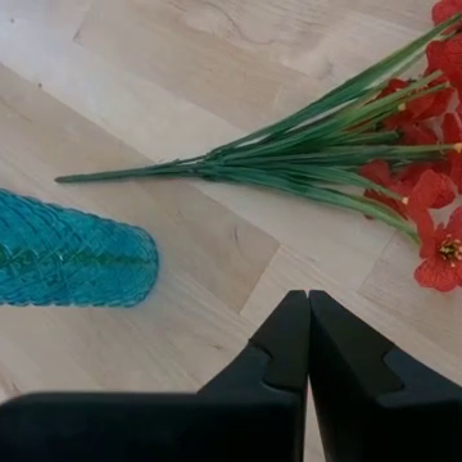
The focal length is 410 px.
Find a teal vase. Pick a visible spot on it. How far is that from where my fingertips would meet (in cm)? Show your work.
Where the fingertips would meet: at (309, 304), depth ~ 10.9 cm
Teal vase: at (4, 249), depth ~ 17.3 cm
Forward = object depth - fingertip depth = 17.3 - 10.9 = 6.4 cm
Right of the fingertips ~ -12.3 cm
Down from the fingertips ~ -1.2 cm
Straight-line distance = sqrt(forward**2 + right**2 + down**2) = sqrt(6.4**2 + (-12.3)**2 + (-1.2)**2) = 13.9 cm
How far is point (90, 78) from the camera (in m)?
0.32
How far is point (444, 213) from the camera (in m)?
0.19
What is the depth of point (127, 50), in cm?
30.6
